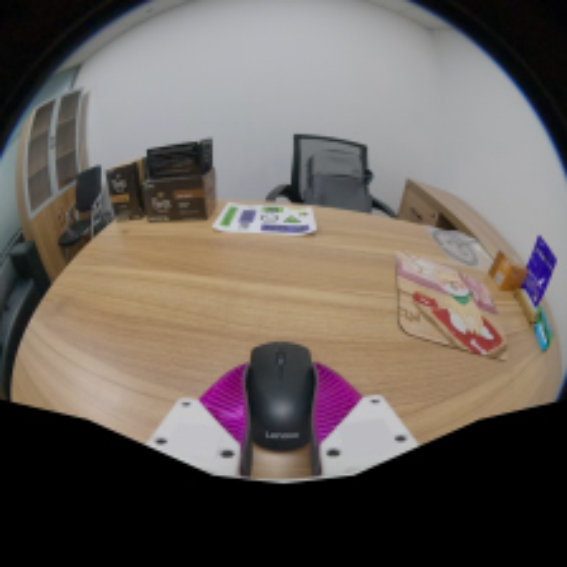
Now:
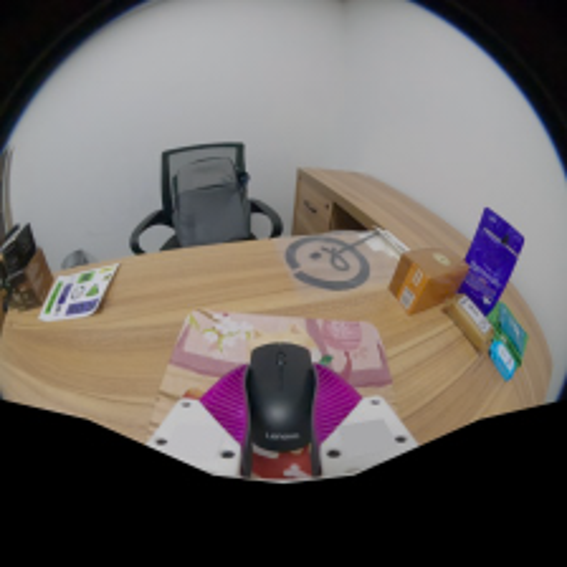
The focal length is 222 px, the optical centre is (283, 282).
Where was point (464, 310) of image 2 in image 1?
[524, 296]
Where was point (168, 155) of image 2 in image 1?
[300, 139]
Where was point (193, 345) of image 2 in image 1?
[407, 268]
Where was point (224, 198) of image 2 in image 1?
[352, 188]
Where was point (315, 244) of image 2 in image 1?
[447, 235]
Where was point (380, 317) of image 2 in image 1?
[487, 284]
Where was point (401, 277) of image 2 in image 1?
[497, 263]
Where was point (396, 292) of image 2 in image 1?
[492, 273]
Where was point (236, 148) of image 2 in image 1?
[360, 148]
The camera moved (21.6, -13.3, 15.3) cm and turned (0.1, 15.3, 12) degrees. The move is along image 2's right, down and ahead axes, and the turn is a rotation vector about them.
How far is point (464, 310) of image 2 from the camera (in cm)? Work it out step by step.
In image 1: (524, 296)
Lens distortion: too large to triangulate
Depth by eye ≈ 28.0 cm
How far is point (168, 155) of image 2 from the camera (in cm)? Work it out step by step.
In image 1: (300, 139)
Lens distortion: too large to triangulate
Depth by eye ≈ 82.5 cm
